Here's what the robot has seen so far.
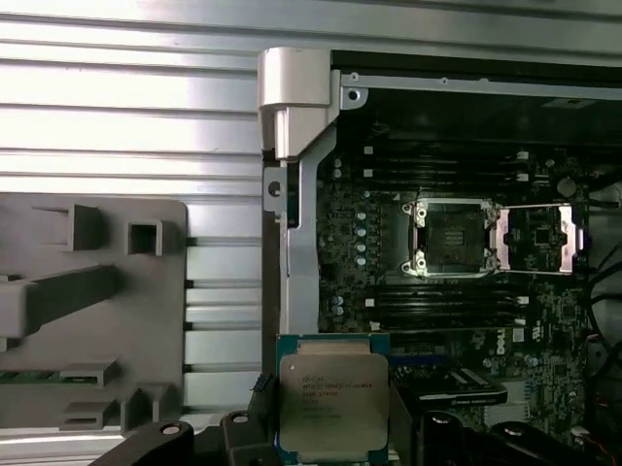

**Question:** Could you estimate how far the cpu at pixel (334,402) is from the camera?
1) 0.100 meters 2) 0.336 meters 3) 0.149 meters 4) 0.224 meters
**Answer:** 3

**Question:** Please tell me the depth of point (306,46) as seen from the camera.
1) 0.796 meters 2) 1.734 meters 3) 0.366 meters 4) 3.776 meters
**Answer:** 3

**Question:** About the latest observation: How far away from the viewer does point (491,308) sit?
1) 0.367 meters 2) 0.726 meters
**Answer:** 1

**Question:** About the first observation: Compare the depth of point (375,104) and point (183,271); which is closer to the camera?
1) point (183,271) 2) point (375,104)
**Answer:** 2

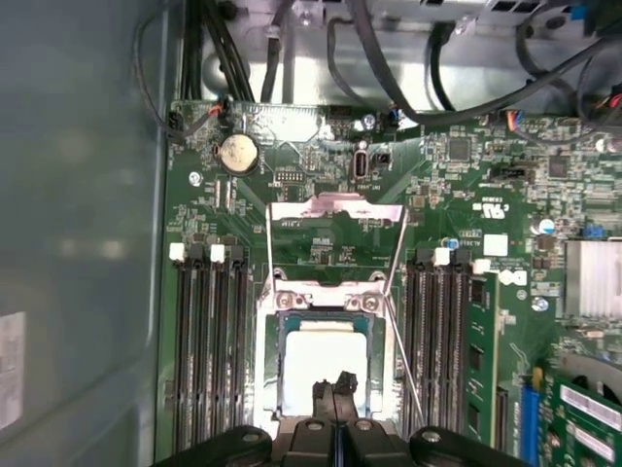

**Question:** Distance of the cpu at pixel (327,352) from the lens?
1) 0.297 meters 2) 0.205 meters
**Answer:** 2

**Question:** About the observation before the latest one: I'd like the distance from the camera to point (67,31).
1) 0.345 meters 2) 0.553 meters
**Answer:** 1

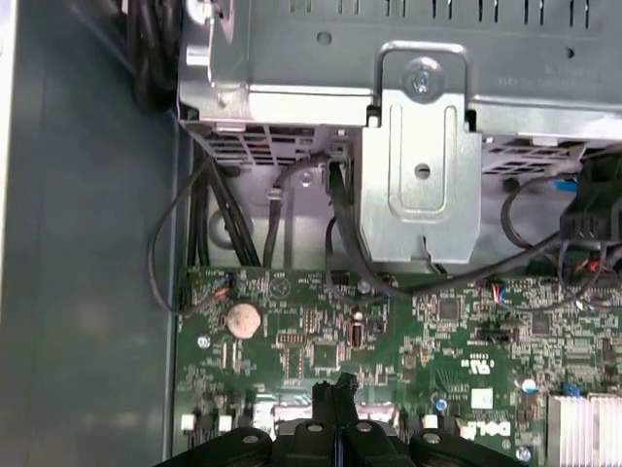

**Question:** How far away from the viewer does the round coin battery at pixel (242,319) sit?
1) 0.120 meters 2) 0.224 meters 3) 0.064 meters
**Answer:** 2

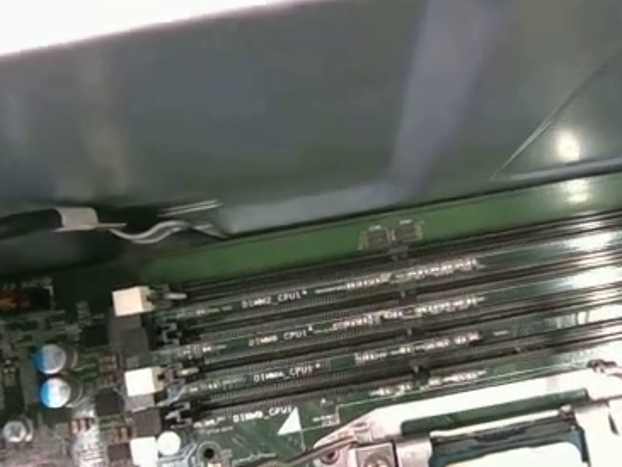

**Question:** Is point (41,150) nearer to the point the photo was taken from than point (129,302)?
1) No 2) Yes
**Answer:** 2

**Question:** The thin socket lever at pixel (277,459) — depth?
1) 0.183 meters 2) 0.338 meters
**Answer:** 1

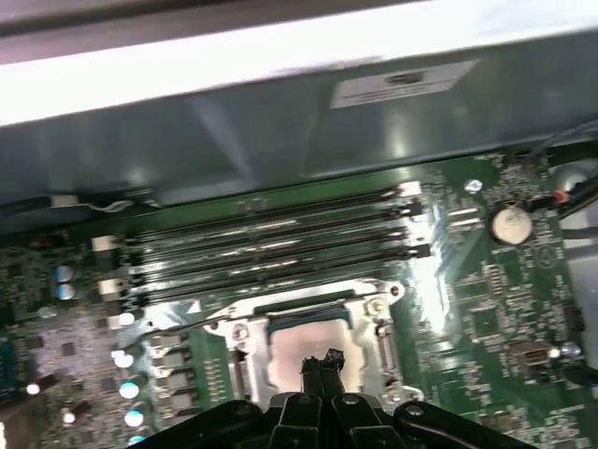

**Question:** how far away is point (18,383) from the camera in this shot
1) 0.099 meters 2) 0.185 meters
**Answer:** 2

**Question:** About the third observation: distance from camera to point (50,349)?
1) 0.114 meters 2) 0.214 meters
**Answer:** 1

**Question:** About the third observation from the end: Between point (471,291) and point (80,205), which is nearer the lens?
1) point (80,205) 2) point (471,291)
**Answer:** 1

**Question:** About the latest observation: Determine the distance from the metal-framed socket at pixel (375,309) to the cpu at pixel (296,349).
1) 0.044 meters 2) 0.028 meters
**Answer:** 1

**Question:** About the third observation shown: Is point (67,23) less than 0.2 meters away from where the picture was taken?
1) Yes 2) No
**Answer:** 1

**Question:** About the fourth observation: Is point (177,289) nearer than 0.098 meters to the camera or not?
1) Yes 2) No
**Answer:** 2

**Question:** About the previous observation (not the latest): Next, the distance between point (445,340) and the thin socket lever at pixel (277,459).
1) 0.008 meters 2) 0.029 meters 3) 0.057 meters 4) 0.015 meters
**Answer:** 3

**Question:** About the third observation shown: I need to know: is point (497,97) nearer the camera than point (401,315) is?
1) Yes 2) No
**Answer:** 1

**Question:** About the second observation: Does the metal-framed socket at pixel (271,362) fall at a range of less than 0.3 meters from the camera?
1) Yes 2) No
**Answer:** 1

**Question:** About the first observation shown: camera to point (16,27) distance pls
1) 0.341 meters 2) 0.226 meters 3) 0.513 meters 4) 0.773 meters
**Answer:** 1

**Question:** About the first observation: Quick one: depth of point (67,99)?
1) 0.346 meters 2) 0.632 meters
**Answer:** 1

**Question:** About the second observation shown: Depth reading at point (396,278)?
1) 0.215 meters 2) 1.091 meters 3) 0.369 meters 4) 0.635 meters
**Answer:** 1

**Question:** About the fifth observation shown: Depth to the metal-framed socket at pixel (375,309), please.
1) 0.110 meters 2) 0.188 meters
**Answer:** 2

